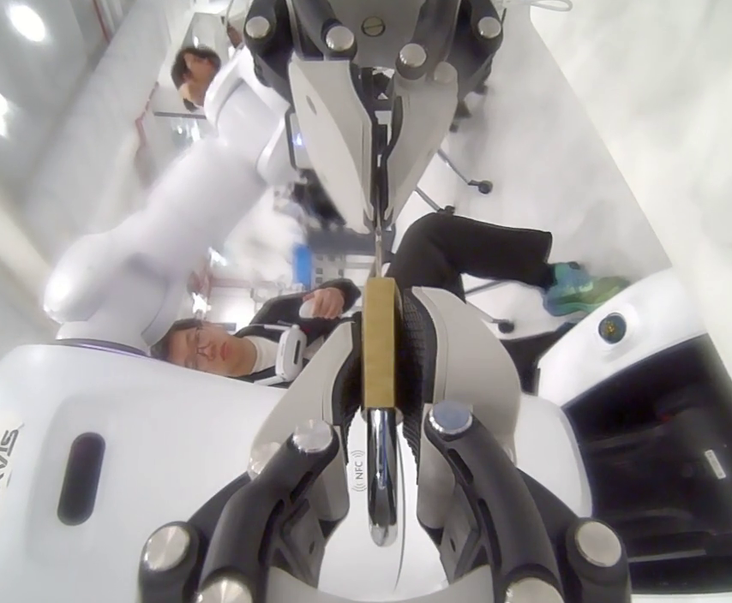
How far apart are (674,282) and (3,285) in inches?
204.16

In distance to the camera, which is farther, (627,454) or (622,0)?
(627,454)

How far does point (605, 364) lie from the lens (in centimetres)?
63.2

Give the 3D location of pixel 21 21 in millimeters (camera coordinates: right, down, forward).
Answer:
(-2985, -2430, 3614)

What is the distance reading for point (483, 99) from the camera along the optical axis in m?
2.091

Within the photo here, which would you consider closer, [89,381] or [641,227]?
[89,381]

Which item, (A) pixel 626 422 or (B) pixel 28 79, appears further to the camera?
(B) pixel 28 79

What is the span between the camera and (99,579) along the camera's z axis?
28.7cm

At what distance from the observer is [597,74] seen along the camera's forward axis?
1.080 ft

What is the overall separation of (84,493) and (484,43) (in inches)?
15.08

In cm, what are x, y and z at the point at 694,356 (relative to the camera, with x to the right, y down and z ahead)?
(45.3, 7.5, 52.5)

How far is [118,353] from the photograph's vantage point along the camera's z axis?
15.74 inches

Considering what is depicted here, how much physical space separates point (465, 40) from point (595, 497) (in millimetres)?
778

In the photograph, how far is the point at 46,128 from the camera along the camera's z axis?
13.555 ft

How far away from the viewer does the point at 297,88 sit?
12.8 centimetres

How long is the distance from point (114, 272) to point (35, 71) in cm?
483.1

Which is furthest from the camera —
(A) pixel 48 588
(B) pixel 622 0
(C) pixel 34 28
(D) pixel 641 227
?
(C) pixel 34 28

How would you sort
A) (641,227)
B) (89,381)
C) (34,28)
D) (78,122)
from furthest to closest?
(78,122), (34,28), (641,227), (89,381)

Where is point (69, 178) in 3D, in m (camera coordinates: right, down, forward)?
(-2.875, -1.189, 4.115)

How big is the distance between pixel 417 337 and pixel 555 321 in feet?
4.364

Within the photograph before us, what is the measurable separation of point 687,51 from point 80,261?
1.892 feet

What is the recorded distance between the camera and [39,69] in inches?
153.07

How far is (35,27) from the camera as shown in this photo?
3752 mm
